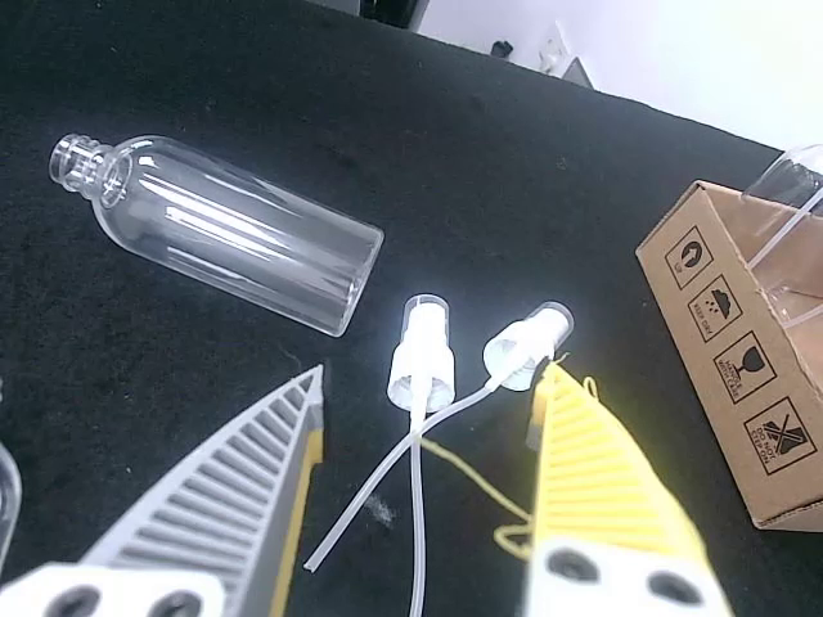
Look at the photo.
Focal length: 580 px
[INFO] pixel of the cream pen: not in the image
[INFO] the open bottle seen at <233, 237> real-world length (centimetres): 12.2
